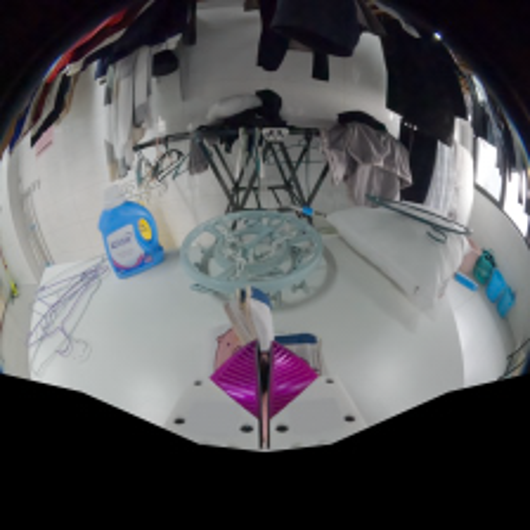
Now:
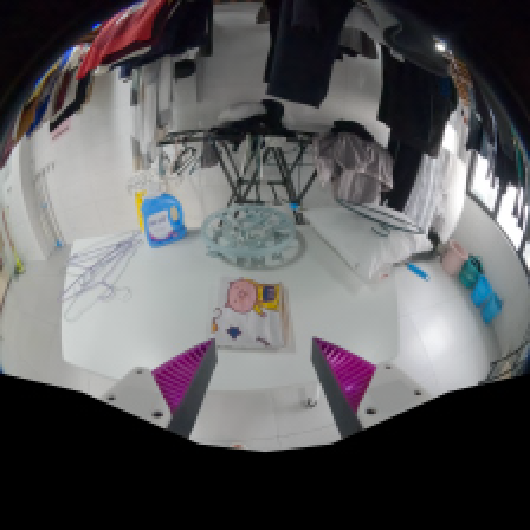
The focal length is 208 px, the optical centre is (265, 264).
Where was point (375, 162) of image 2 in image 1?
[391, 154]
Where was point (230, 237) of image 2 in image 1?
[226, 260]
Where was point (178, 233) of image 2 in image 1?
[152, 256]
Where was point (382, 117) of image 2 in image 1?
[391, 105]
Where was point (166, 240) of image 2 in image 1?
[137, 267]
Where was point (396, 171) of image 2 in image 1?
[412, 164]
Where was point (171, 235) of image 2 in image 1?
[142, 260]
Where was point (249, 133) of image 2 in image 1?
[244, 127]
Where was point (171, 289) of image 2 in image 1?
[139, 349]
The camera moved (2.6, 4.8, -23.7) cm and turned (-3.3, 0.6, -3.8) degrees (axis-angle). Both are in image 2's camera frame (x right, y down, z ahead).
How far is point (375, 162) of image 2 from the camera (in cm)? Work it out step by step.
Match in image 1: (391, 154)
Lens distortion: too large to triangulate
Estimated depth ≈ 105.3 cm
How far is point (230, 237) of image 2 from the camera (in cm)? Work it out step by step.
Match in image 1: (226, 260)
Lens distortion: small
With the camera's turn undone = (226, 260) rotated by (3.3, -0.6, 3.8) degrees = (224, 245)
Shift in y = 245 - 237 = 8 px, too small to triangulate
Estimated depth ≈ 66.5 cm
